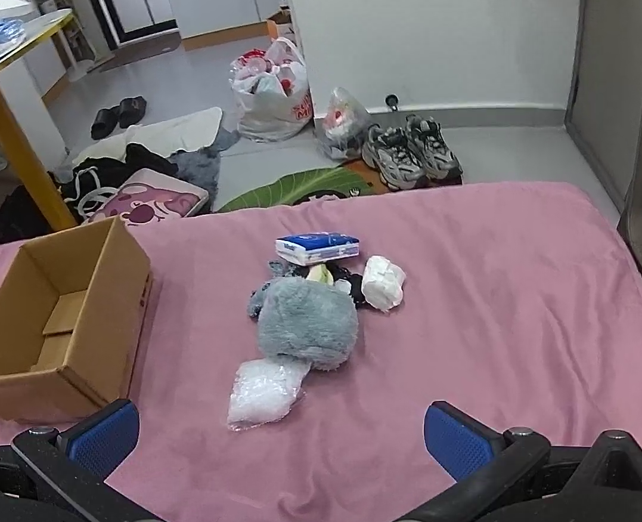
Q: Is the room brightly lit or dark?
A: Fairly brightly and evenly lit
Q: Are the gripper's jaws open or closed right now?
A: The jaws are open, with a wide gap between the two blue pads.
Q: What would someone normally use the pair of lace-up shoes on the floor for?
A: They are worn on the feet for walking or sports.
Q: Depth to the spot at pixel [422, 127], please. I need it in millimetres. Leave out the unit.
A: 1186
